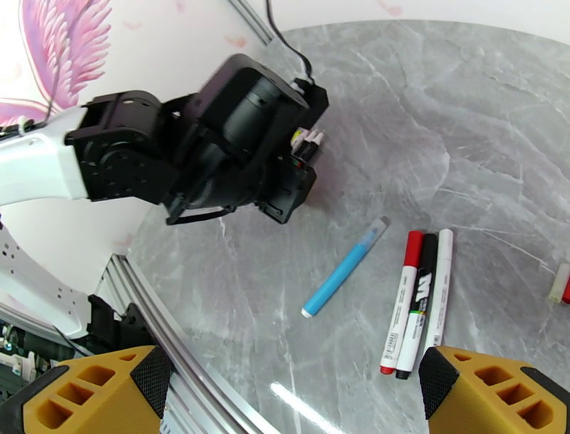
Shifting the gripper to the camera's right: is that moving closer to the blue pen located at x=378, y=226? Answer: yes
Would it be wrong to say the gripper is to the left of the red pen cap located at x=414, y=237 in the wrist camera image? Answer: no
